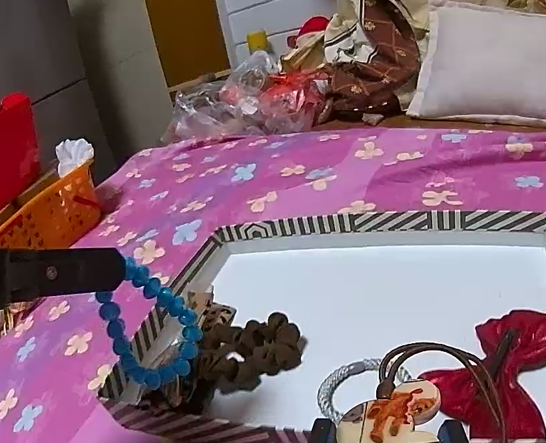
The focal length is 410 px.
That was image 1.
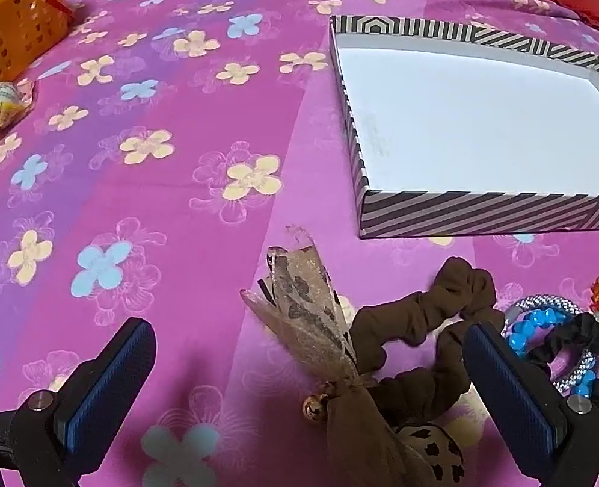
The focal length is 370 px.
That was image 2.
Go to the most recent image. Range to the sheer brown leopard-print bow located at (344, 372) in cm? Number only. 13.3
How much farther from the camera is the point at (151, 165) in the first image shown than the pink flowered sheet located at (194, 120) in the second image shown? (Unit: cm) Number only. 64.5
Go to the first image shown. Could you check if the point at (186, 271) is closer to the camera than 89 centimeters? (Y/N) Y.
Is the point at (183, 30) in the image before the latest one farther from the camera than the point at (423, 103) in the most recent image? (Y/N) Y.
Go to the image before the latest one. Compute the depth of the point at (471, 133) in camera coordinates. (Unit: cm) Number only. 61.1
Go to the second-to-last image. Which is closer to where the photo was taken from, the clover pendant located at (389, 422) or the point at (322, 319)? clover pendant located at (389, 422)
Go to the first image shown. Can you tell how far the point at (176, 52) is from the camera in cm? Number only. 148.8
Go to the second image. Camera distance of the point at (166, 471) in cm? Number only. 13.1
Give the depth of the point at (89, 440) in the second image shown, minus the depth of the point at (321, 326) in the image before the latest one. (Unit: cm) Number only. -24.3
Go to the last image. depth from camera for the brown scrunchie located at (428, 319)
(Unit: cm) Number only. 15.2
